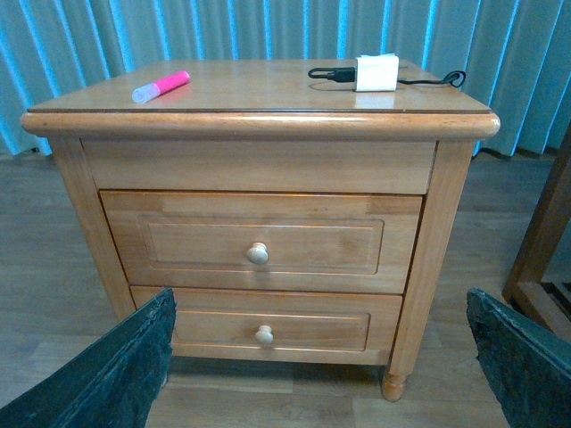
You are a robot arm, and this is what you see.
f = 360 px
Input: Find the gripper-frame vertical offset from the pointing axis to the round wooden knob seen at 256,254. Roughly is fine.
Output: Move 18 cm down.
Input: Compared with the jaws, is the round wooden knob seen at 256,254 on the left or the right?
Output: Left, no doubt.
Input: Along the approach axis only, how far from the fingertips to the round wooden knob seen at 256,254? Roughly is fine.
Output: Estimated 26 cm.
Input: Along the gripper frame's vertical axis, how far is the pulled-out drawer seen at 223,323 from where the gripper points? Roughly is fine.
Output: Go 32 cm down.
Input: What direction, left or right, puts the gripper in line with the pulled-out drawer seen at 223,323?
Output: left
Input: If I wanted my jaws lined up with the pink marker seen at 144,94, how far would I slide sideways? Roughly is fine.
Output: About 16 cm to the left.
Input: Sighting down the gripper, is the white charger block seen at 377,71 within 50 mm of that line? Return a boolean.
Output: false
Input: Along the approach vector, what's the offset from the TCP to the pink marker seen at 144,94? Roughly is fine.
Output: Around 31 cm to go.
